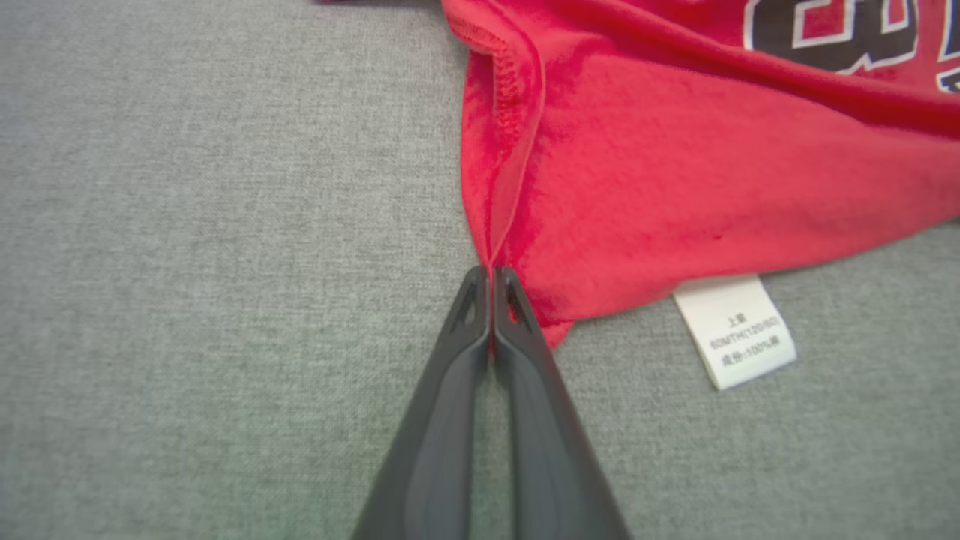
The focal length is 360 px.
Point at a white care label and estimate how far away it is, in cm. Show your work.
Location: (735, 330)
Edges: (714, 277), (759, 375)
Span in the image = √((759 − 714)² + (375 − 277)²) = 108 px
Actual span ≈ 2.9 cm
Depth = focal length × actual span ÷ span in the image = 360 × 2.9 ÷ 108 = 9.7 cm
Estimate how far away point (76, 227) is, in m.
0.105
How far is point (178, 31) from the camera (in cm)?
14.8
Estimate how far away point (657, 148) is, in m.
0.122
